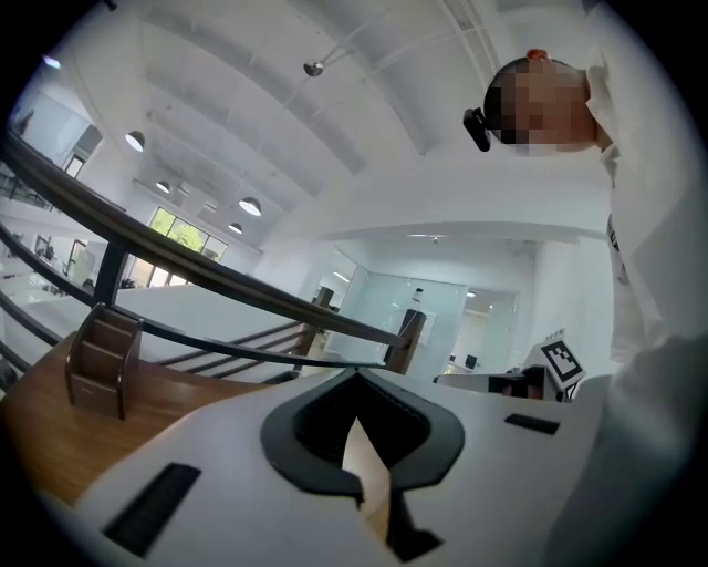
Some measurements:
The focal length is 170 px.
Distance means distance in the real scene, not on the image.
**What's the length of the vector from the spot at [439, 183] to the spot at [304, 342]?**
2.70 meters

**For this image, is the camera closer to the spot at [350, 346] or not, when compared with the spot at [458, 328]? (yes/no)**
no

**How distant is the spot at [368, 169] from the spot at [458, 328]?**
3.35 meters

